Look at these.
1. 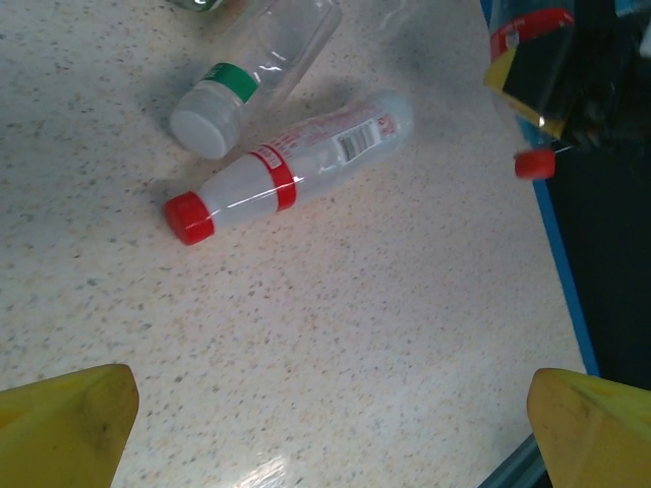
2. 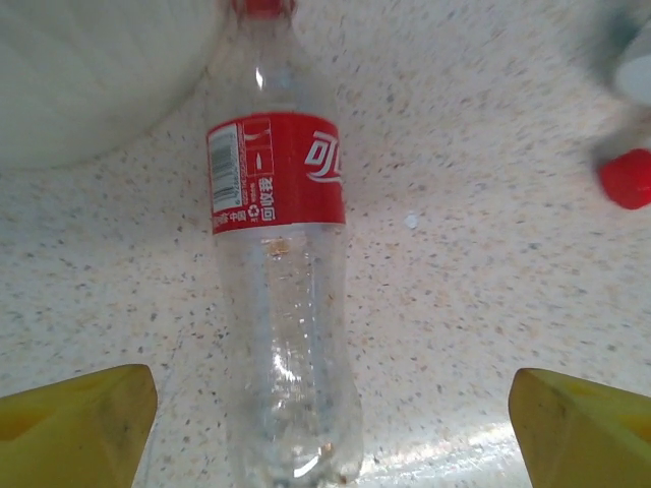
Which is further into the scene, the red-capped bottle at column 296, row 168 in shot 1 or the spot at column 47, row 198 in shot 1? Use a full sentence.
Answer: Of the red-capped bottle at column 296, row 168 in shot 1 and the spot at column 47, row 198 in shot 1, the camera is farther from the red-capped bottle at column 296, row 168 in shot 1.
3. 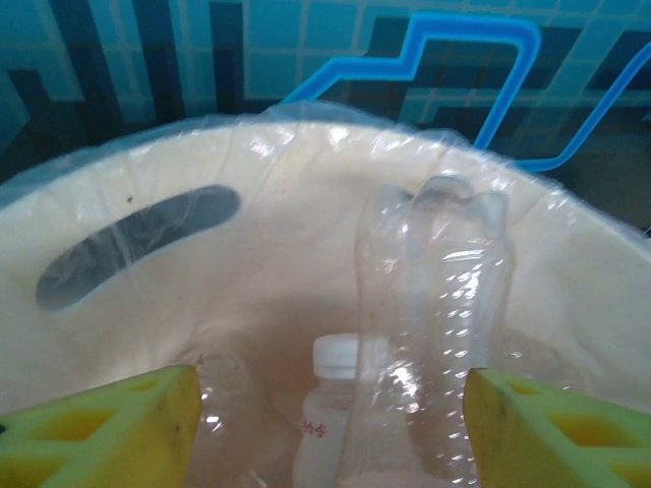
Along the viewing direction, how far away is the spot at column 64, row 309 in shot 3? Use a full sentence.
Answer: The spot at column 64, row 309 in shot 3 lies at roughly 14.4 centimeters from the camera.
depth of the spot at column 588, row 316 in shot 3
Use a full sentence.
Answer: The distance from the camera to the spot at column 588, row 316 in shot 3 is 15.4 centimeters.
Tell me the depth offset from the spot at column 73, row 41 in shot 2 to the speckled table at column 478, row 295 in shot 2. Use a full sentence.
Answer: With the spot at column 73, row 41 in shot 2 set to zero depth, the speckled table at column 478, row 295 in shot 2 sits at 10.5 centimeters.
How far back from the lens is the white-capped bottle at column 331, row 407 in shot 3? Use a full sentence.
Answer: From the lens, the white-capped bottle at column 331, row 407 in shot 3 is about 18.3 centimeters away.
